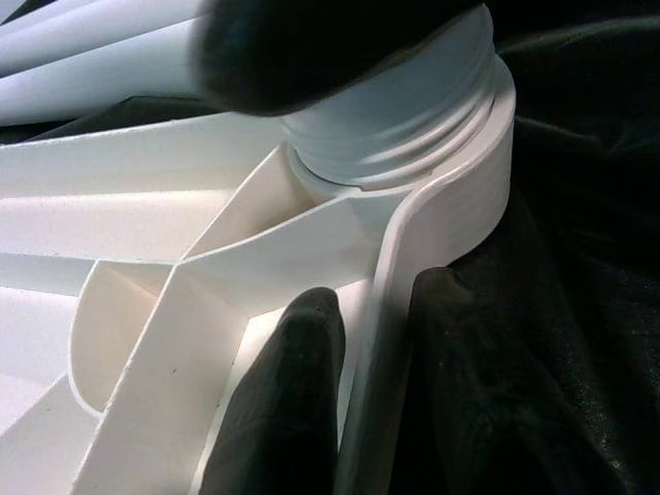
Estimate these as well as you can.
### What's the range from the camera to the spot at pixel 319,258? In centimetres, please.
12.0 centimetres.

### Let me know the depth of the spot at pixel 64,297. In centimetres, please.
18.7 centimetres.

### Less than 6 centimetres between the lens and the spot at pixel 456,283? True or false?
False.

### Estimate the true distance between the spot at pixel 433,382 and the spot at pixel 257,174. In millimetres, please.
90 millimetres.

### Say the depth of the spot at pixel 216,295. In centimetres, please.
13.5 centimetres.

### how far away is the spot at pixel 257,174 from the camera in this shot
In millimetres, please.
136 millimetres.

